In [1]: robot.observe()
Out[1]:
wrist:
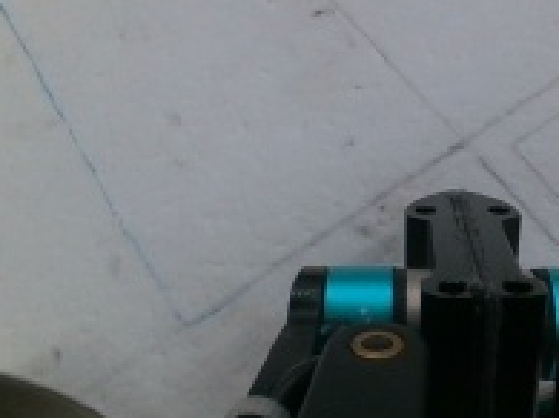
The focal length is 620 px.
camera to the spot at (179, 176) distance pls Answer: Somewhere near 5.1 inches.
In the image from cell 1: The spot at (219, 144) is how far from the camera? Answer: It's about 5.2 inches away.
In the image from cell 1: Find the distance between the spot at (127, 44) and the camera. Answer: That's 5.9 inches.
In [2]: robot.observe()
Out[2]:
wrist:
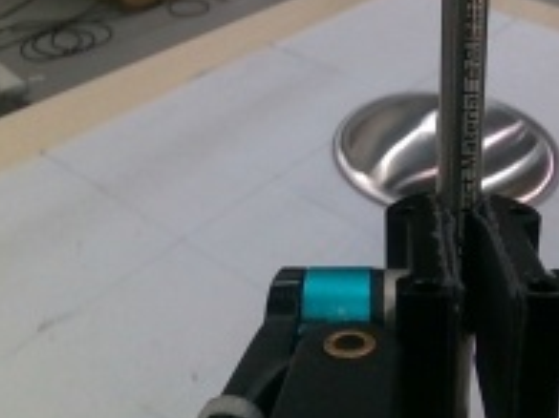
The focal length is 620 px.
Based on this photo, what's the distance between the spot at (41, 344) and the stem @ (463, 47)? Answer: Best guess: 10.2 inches.
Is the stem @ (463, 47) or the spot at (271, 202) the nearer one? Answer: The stem @ (463, 47) is closer.
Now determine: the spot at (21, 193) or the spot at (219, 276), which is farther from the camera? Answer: The spot at (21, 193) is the farther one.
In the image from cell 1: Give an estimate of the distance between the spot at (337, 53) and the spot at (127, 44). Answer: roughly 1.9 inches
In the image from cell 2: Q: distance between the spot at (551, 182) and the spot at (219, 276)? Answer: They're about 8.2 inches apart.
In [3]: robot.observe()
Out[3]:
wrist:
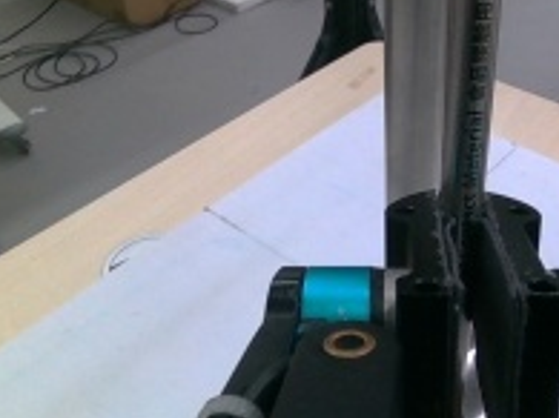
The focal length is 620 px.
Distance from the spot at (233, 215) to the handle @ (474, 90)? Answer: It's about 13.4 inches.
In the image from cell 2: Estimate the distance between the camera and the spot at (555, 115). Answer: Estimated at 16.8 inches.
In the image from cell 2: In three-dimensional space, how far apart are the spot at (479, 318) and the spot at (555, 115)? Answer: Just about 15.2 inches.
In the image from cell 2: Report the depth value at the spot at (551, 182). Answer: Somewhere near 14.3 inches.
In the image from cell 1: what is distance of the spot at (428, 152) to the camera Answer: 4.7 inches or so.
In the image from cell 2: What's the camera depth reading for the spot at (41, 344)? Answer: That's 11.8 inches.
